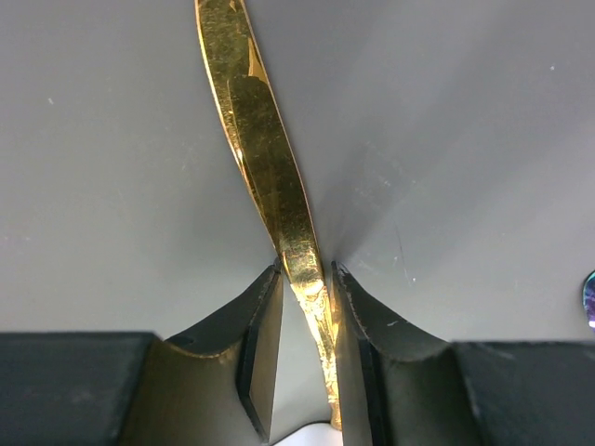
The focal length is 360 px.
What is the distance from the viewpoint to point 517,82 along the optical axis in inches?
4.35

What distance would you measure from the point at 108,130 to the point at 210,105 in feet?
0.114

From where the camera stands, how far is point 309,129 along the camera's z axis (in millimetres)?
117

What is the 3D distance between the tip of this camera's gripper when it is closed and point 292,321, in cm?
2.8

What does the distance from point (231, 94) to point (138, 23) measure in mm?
31

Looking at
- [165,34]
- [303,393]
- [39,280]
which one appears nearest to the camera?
[165,34]

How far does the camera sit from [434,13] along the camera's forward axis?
0.332 feet

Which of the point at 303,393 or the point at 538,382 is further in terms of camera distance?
the point at 303,393

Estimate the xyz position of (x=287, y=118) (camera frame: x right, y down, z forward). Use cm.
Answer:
(-0.5, -3.3, 11.5)

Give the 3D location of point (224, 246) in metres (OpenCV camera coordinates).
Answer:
(-0.030, 0.009, 0.140)

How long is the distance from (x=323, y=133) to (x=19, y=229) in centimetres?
11.9

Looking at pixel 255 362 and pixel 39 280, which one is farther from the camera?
pixel 39 280

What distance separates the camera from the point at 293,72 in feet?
0.356

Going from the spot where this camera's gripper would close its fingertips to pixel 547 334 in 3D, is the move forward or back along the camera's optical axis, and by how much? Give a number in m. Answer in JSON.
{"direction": "forward", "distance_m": 0.019}

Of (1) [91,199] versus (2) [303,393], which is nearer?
(1) [91,199]

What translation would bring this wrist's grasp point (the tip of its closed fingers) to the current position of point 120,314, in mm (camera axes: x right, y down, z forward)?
(-80, 21, 8)

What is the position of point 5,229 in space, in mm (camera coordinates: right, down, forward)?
(-111, 2, 135)

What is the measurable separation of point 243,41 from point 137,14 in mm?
30

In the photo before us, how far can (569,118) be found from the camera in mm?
117

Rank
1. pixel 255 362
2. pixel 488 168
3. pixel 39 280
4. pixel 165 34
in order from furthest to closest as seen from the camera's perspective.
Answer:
1. pixel 39 280
2. pixel 488 168
3. pixel 165 34
4. pixel 255 362

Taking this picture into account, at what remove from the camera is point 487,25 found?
103 mm

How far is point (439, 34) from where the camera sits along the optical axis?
0.104m

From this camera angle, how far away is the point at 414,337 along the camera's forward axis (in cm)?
7.3

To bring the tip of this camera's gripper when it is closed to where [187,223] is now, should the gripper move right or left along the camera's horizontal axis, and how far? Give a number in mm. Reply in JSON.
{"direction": "left", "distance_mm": 44}

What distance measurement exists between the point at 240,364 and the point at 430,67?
9.8 centimetres

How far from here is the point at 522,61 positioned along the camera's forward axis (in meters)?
0.108

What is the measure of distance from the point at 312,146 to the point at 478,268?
86 mm
